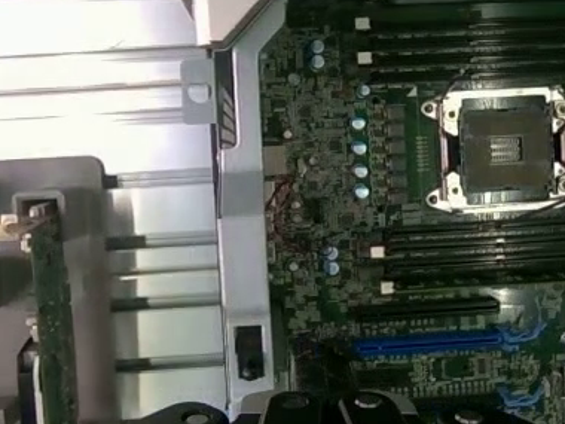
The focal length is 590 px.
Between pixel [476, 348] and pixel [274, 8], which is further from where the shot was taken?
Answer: Pixel [476, 348]
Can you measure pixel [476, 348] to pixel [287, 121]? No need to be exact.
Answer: 184 millimetres
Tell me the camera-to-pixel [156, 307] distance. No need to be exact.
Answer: 384 millimetres
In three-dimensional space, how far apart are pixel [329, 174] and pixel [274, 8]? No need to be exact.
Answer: 153 millimetres
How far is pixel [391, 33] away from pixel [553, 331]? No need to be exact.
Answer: 212 millimetres
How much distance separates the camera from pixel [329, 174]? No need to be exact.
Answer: 357 millimetres
